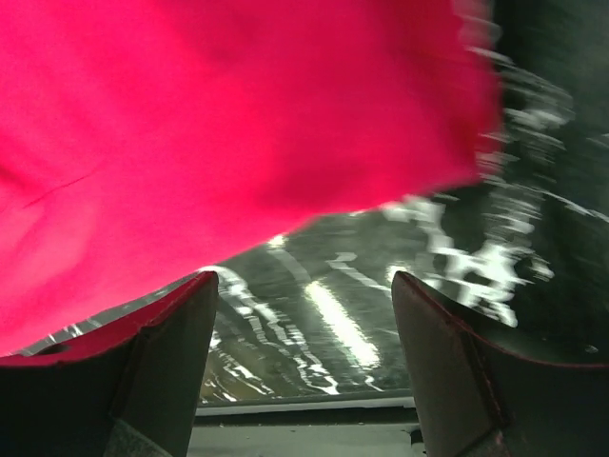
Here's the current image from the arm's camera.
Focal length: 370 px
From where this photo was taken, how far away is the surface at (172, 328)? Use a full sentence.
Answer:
The range from the camera to the surface at (172, 328) is 0.101 m.
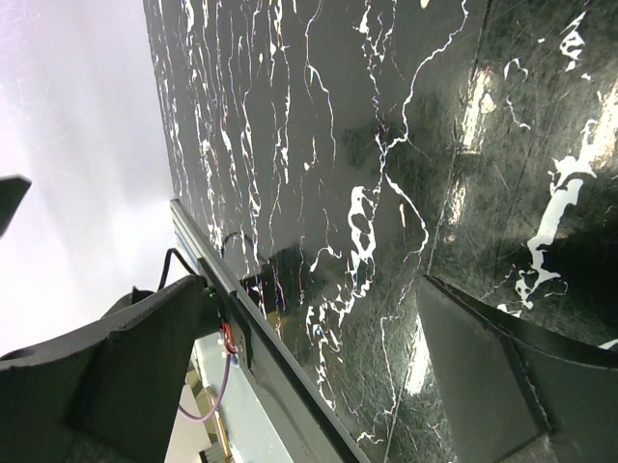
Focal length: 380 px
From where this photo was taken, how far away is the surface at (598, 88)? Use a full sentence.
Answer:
The range from the camera to the surface at (598, 88) is 0.102 m.
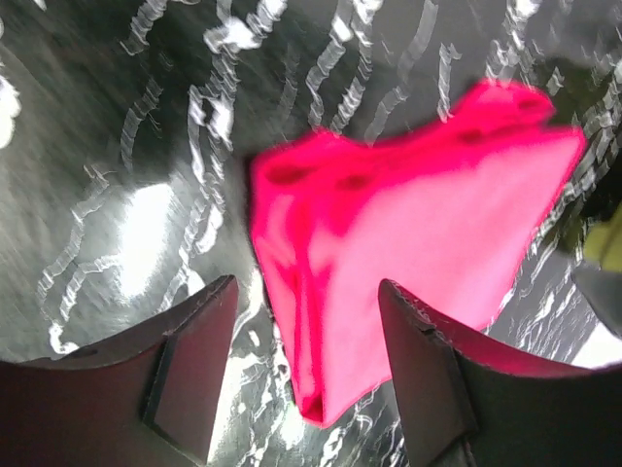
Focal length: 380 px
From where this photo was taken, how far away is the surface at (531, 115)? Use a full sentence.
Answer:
The range from the camera to the surface at (531, 115) is 0.273 m.
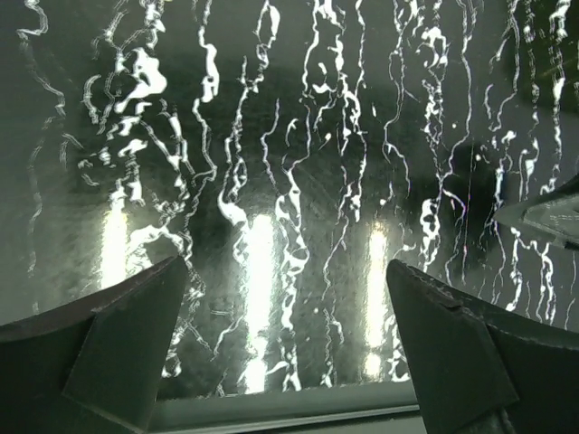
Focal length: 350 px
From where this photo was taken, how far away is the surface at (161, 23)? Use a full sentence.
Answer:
The range from the camera to the surface at (161, 23) is 0.307 m.
